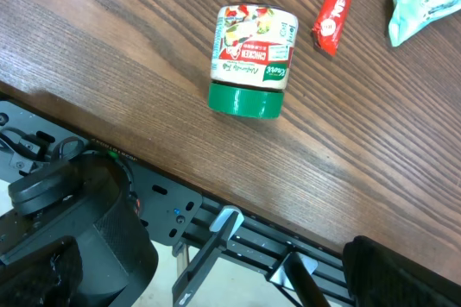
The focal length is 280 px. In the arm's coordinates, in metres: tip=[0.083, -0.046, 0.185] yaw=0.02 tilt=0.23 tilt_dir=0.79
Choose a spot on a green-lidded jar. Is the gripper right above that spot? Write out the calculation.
Green-lidded jar: at (256, 28)
Spot straight below the gripper: (183, 127)
Gap right in the picture ~ 0.053 m
Gap up in the picture ~ 0.088 m
Picture right, in the arm's axes = (cos(yaw), sin(yaw)) = (cos(0.02), sin(0.02)) = (1.000, 0.020)
Picture up, in the arm's axes = (-sin(yaw), cos(yaw)) = (-0.020, 1.000)
Move = gap right * picture right + gap up * picture up = 0.053 * (1.000, 0.020) + 0.088 * (-0.020, 1.000) = (0.051, 0.089) m
Goal = tip + move = (0.083, -0.046) + (0.051, 0.089) = (0.134, 0.043) m
Length of the move = sqrt(0.051**2 + 0.089**2) = 0.103 m
Lined up (within 0.02 m)? 0.103 >= 0.02, so no
